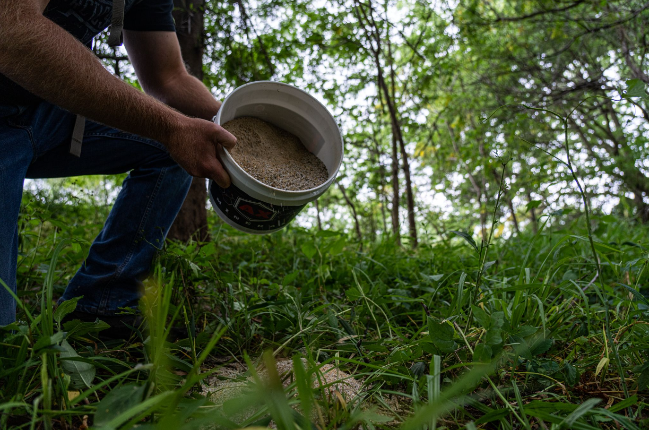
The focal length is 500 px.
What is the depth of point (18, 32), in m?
0.767
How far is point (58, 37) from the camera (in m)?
0.799
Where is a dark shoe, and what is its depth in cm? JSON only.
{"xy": [115, 323], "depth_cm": 101.9}
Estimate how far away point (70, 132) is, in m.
1.037
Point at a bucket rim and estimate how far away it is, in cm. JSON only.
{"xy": [270, 186], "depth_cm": 90.9}
